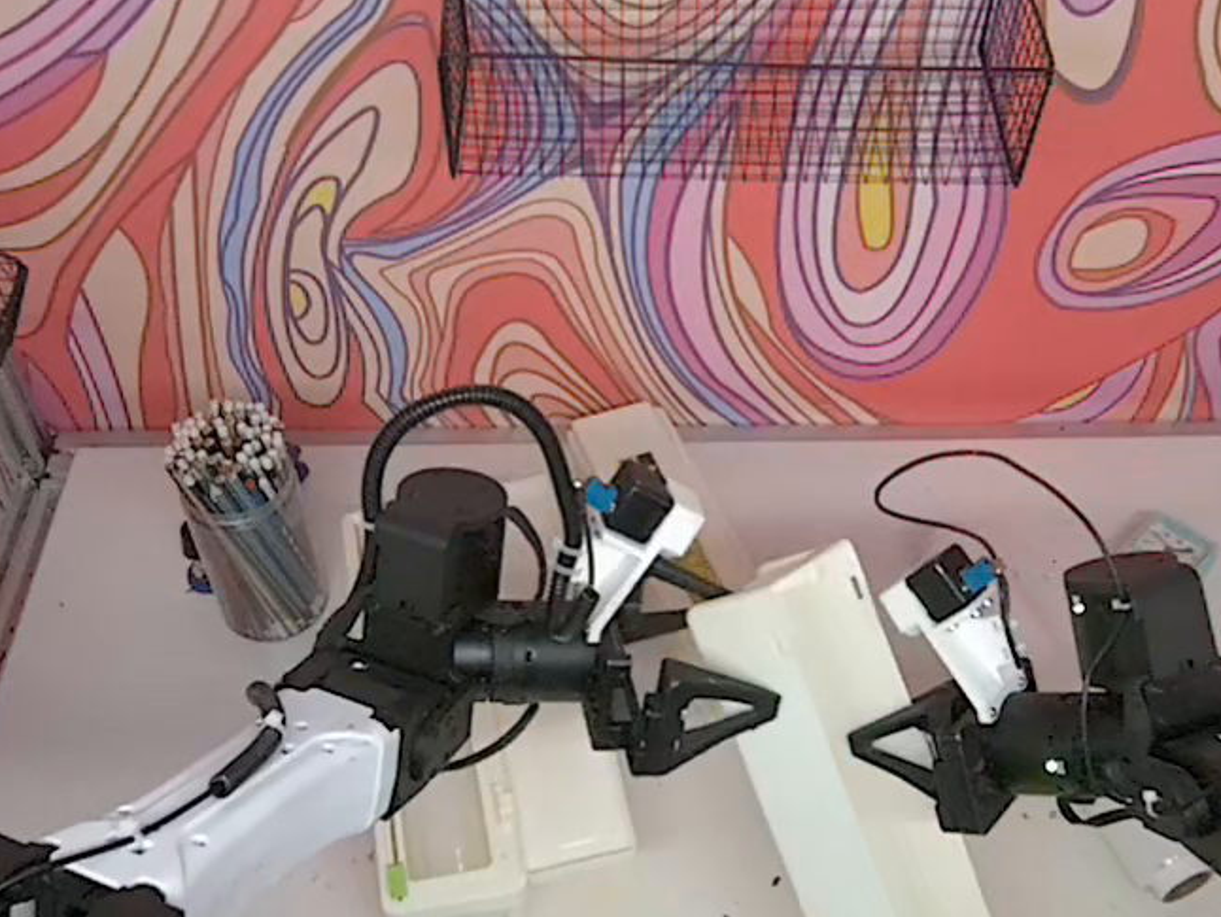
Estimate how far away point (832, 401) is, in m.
1.25
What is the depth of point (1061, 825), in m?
0.76
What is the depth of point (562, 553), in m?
0.73
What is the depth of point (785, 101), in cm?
102.5
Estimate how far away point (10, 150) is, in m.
1.04
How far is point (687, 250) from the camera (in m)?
1.13
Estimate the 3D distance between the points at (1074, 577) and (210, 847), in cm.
44.0
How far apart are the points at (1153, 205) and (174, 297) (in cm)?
79.7
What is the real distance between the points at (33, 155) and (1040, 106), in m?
0.73
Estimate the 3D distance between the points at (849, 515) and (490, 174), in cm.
49.0
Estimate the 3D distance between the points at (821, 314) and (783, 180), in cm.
13.4
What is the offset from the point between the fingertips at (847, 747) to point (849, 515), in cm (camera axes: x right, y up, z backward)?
-1.3, 13.7, 9.3
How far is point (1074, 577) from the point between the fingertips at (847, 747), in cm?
19.2
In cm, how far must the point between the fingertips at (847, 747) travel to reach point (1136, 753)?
20.2
